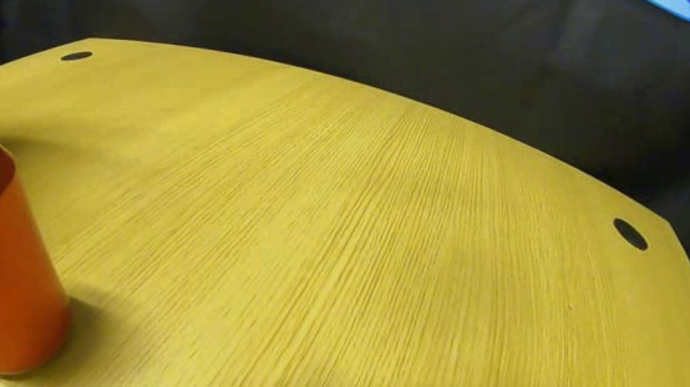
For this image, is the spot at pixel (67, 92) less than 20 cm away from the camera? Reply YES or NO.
NO.
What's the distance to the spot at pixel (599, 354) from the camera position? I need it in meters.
0.218
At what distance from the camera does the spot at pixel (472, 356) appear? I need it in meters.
0.193
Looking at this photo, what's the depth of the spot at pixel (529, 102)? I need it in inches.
21.2
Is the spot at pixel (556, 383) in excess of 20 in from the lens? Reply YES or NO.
NO.
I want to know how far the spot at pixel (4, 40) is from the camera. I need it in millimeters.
587
